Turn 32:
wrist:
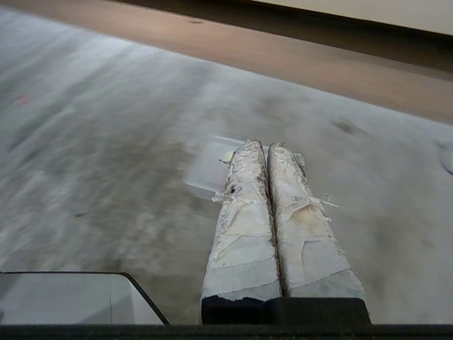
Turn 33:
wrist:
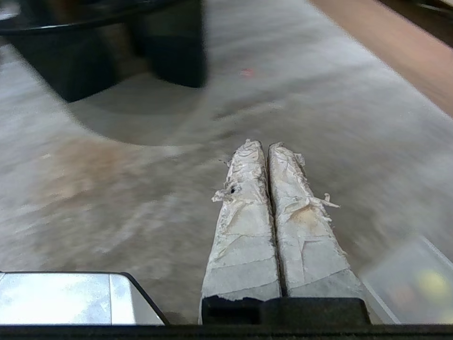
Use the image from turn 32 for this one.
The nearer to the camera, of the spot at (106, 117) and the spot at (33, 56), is the spot at (106, 117).
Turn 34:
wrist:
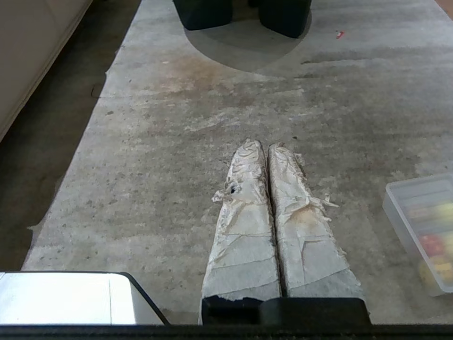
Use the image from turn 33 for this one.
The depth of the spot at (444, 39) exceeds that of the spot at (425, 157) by 36 cm.
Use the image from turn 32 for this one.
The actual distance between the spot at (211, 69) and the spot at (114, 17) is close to 75 cm.
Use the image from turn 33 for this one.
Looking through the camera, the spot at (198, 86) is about 116 cm away.
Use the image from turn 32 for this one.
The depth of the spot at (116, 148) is 102 cm.
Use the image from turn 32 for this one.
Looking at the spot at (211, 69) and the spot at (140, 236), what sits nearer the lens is the spot at (140, 236).
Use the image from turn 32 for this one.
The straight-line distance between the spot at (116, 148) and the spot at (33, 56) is 81 cm.
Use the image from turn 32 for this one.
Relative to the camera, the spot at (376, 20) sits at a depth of 118 cm.
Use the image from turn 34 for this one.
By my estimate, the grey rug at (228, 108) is 109 cm from the camera.
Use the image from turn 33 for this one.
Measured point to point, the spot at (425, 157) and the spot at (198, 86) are 80 cm apart.
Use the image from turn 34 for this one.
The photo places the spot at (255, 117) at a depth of 104 cm.
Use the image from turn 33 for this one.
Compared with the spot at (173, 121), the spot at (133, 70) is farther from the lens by 21 cm.
